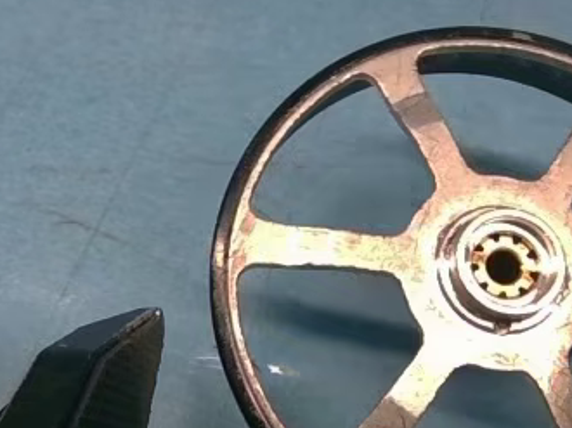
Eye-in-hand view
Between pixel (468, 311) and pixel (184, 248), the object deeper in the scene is pixel (184, 248).
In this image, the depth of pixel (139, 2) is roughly 193 mm.
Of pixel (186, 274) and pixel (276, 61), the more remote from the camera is pixel (276, 61).
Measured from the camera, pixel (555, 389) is 96 mm away.
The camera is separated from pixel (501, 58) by 114 mm.
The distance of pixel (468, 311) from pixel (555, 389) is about 16 mm.
